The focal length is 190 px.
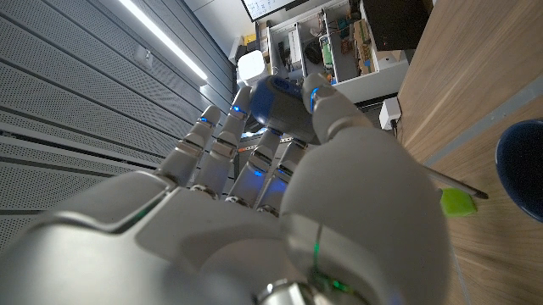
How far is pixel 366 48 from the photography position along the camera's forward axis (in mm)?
1755

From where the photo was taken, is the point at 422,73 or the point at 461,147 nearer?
the point at 461,147

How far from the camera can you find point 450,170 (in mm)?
464

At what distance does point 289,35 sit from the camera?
7.433ft

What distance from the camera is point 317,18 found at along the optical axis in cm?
210.7

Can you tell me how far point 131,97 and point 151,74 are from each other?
29.2 cm

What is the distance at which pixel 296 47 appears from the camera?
2.171m

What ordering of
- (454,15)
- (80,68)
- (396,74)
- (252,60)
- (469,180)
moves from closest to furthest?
1. (454,15)
2. (469,180)
3. (80,68)
4. (396,74)
5. (252,60)

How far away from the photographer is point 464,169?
413 millimetres

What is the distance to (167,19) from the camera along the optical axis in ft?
5.973

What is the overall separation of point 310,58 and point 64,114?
87.28 inches

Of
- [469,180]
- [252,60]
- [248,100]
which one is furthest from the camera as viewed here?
[252,60]

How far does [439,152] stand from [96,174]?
1.563 meters

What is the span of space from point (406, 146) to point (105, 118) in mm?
1626

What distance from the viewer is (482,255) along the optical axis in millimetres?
405

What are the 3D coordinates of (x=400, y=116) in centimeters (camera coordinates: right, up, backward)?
(51.8, 14.7, -73.4)

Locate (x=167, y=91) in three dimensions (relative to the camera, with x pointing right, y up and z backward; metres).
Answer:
(-0.886, 0.534, -1.666)

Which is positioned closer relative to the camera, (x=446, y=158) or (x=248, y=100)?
(x=248, y=100)

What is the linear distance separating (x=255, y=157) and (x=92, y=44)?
5.439ft

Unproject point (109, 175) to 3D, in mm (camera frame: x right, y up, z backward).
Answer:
(-962, -105, -1148)

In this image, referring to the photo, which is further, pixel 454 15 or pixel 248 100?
pixel 454 15

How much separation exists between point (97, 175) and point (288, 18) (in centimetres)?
231.9

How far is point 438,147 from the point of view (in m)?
0.504
